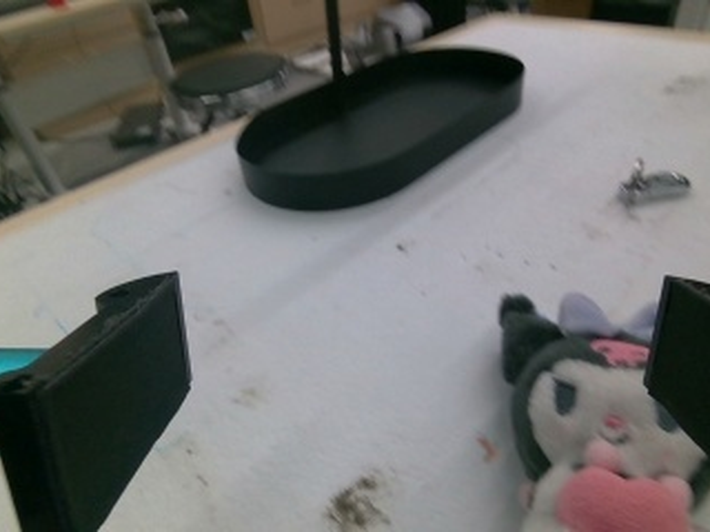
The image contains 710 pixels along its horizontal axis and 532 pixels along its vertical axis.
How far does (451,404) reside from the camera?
206 millimetres

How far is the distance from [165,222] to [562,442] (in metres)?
0.299

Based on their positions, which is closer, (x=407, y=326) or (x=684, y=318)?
(x=684, y=318)

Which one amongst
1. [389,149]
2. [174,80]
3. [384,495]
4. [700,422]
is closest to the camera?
[700,422]

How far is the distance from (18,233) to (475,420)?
1.155ft

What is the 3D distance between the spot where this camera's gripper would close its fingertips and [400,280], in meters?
0.160

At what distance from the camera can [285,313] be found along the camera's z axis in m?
0.262

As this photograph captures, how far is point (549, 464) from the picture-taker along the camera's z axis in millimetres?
147

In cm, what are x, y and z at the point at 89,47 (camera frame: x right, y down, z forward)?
(-104.3, -86.1, 191.4)

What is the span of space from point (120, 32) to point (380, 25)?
1.147 meters

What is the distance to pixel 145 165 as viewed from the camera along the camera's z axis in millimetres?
478

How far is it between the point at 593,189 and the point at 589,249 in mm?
69

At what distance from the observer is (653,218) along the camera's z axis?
290 mm

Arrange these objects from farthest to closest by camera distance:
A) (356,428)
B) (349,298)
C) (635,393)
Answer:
(349,298) → (356,428) → (635,393)

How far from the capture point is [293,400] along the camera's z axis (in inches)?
8.58

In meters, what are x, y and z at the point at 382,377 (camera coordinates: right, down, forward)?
(0.013, 0.052, 0.222)

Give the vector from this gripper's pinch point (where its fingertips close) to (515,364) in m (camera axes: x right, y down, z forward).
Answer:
(0.050, 0.031, 0.072)

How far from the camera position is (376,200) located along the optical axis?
339 mm

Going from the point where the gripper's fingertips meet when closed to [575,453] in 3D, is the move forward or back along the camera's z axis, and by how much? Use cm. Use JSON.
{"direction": "forward", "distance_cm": 2.6}

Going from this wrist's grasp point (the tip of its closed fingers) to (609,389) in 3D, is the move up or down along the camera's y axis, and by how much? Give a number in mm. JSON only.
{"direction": "down", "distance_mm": 30}

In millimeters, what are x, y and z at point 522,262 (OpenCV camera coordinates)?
(96, -2, 273)

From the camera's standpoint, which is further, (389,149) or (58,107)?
(58,107)

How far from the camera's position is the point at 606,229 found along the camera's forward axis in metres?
0.287

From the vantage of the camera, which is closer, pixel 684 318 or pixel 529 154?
pixel 684 318

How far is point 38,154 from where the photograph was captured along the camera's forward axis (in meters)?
1.591

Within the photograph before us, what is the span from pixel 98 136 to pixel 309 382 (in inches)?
95.20

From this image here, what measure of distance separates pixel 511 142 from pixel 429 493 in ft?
0.974
